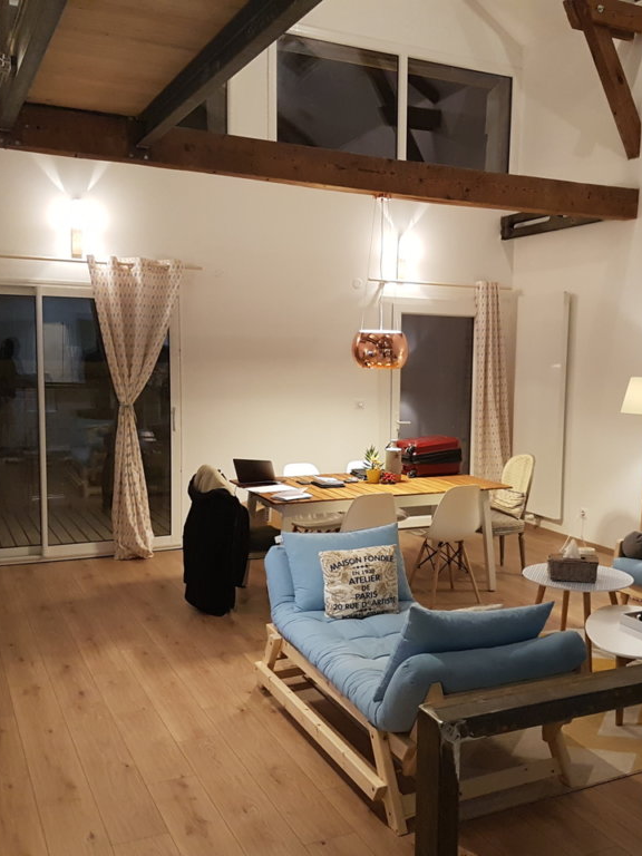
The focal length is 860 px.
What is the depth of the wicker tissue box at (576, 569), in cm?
467.8
